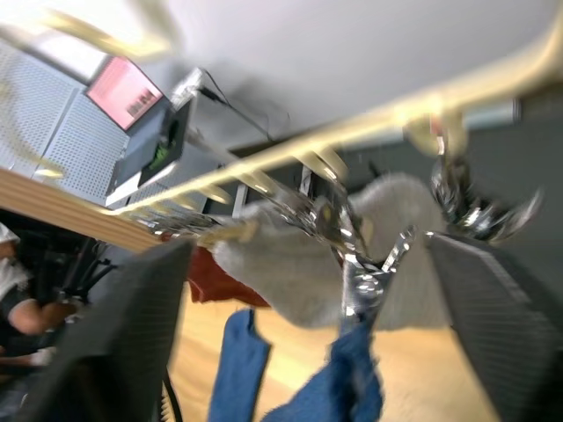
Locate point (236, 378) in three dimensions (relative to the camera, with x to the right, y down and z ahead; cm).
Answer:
(-5.9, 21.5, 43.8)

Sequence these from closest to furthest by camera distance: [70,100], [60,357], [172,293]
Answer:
[60,357], [172,293], [70,100]

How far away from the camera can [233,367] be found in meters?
0.447

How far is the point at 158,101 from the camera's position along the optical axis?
49.36 inches

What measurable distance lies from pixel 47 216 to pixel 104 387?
0.499 meters

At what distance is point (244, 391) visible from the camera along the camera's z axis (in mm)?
423

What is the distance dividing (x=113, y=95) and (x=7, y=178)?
1018mm

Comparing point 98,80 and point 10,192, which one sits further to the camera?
point 98,80

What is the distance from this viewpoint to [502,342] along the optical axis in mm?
70

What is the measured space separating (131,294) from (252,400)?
39.9cm

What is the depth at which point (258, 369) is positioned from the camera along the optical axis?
16.56 inches

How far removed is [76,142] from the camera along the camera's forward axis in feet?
5.093

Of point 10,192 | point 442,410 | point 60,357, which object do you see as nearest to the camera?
point 60,357

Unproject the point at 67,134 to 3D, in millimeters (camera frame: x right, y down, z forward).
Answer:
(-965, -337, 1528)

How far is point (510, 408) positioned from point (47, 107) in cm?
184.4

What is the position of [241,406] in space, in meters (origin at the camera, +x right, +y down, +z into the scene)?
(-0.050, 0.241, 0.419)

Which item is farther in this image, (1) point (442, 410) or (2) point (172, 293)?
(1) point (442, 410)

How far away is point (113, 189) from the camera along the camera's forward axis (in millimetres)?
1342

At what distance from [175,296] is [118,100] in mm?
1440

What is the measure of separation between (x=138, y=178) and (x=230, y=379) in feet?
2.966

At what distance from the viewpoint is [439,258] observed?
0.329ft

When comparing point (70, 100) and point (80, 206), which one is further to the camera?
point (70, 100)

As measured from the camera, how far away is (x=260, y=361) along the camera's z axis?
42.3 centimetres
